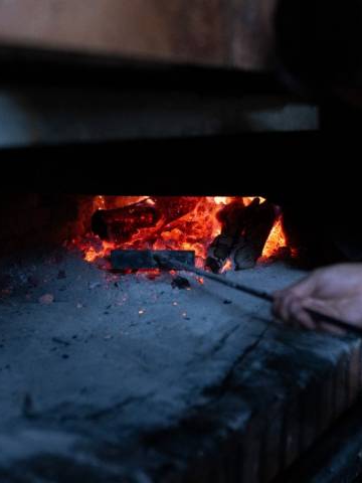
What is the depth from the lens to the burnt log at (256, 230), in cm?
177.6
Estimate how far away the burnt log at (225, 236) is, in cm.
178.1
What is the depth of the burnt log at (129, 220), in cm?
189.7
